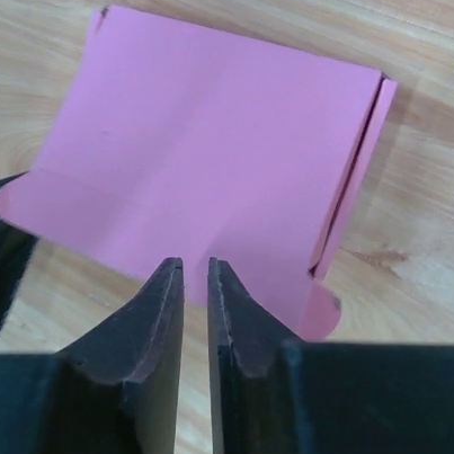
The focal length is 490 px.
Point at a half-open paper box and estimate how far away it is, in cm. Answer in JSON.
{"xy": [201, 163], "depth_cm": 20.1}
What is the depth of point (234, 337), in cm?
8.6
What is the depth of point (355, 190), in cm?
19.5
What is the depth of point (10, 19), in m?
0.25
